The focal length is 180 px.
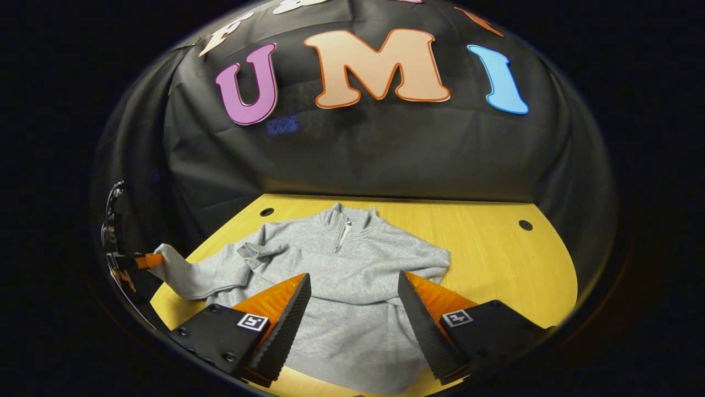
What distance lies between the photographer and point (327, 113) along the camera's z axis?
451 mm

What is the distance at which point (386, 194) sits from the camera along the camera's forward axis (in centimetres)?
57.6

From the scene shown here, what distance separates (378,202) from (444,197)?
8.88 inches

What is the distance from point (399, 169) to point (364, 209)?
17.2 centimetres

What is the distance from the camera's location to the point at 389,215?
51.2 centimetres

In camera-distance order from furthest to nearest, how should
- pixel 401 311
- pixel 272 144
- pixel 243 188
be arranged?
pixel 243 188 → pixel 272 144 → pixel 401 311

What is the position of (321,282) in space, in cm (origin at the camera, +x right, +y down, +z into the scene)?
(-5.9, 16.7, 29.8)

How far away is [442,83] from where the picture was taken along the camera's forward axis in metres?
0.331

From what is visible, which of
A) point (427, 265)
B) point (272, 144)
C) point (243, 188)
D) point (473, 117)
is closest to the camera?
point (427, 265)

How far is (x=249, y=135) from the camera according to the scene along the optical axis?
509 millimetres

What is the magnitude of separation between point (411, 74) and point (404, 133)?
0.203 m

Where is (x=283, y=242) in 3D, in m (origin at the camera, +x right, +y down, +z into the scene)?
(-0.189, 0.120, 0.443)

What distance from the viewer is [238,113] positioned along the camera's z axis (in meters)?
0.434

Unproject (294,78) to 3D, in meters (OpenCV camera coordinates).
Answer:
(-0.176, -0.419, 0.379)

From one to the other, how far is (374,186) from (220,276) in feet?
1.756

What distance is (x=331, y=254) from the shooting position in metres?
0.392

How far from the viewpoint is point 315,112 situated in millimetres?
452

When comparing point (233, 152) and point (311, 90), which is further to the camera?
point (233, 152)

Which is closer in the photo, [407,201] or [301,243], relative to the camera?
[301,243]

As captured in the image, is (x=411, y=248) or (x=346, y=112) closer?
(x=411, y=248)

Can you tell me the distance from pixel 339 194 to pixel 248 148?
1.298ft

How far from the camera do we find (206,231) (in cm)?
65.7

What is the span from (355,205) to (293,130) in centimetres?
34.3
